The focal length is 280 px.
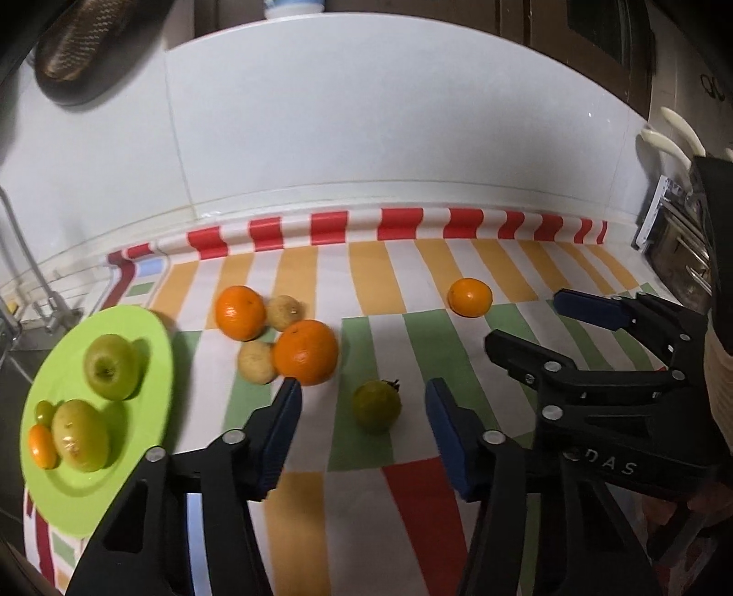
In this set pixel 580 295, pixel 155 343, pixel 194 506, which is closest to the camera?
pixel 194 506

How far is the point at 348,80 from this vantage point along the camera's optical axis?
0.196 metres

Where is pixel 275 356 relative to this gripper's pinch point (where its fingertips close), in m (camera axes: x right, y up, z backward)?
(-0.054, 0.007, -0.035)

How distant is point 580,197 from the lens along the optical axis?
0.983 ft

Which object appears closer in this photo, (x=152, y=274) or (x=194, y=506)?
(x=194, y=506)

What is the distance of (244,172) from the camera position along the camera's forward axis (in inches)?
9.76

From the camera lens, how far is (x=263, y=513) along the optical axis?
11.6 centimetres

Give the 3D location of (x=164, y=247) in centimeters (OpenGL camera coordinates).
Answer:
(-22.8, 7.3, -25.8)

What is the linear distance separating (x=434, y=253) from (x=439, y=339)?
115 millimetres

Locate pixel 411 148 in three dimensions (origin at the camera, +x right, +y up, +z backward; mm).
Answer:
(50, 168, -253)

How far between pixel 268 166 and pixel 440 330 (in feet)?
0.748

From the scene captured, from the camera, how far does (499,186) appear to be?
0.289 metres

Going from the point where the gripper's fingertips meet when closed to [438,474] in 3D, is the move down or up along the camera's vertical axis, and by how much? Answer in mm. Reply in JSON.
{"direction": "down", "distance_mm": 56}

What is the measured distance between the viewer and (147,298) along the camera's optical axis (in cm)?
24.2

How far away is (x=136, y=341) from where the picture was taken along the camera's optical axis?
0.182 m

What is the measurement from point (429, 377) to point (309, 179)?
22.3 centimetres

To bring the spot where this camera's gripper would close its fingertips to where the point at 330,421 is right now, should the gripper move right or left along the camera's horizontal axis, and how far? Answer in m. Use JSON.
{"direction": "left", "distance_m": 0.019}

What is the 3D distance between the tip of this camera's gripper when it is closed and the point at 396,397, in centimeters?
3.0

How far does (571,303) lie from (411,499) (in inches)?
6.12

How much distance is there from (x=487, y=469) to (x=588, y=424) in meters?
0.037

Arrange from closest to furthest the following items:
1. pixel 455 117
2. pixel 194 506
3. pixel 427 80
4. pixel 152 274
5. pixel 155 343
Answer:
pixel 194 506
pixel 155 343
pixel 427 80
pixel 455 117
pixel 152 274

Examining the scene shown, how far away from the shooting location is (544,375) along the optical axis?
9.1 centimetres

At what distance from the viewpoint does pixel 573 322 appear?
215 mm

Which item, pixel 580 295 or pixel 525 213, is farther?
pixel 525 213

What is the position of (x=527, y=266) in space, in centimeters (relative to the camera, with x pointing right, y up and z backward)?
(18.5, 5.1, -27.6)

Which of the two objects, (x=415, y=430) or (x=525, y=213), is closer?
(x=415, y=430)

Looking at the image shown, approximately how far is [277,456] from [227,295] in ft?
0.460
